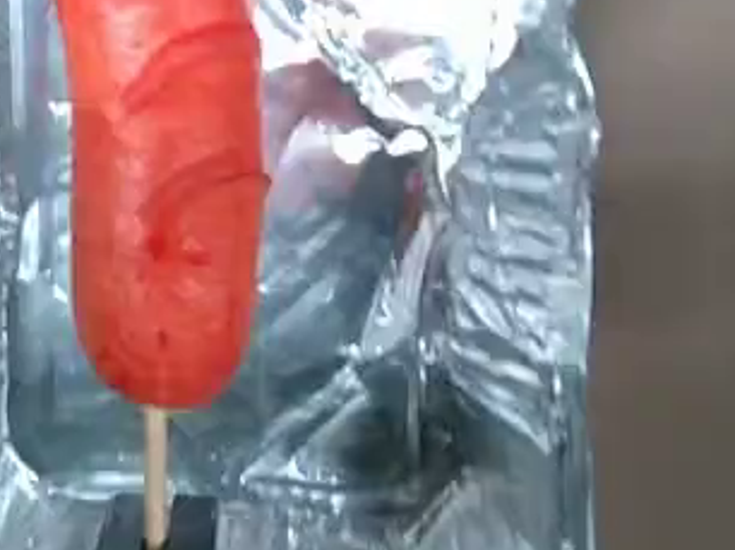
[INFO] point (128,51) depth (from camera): 9.9 centimetres.
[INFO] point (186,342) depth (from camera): 12.3 centimetres.
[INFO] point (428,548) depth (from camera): 20.9 centimetres.
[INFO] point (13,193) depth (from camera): 19.4 centimetres.
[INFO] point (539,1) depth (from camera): 16.1 centimetres.
